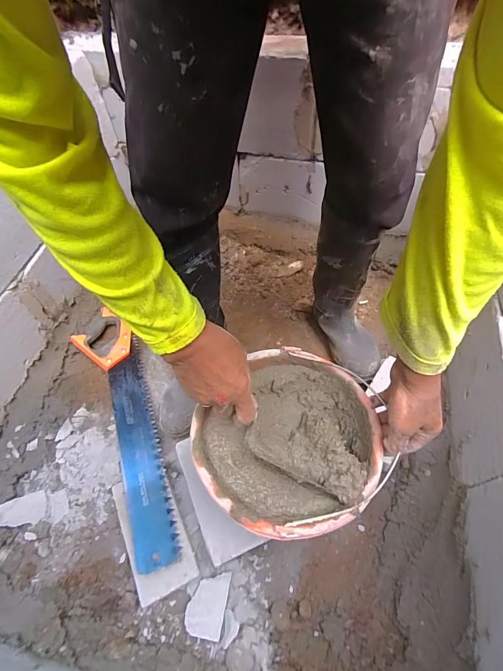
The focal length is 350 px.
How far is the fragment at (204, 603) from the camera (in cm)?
54.5
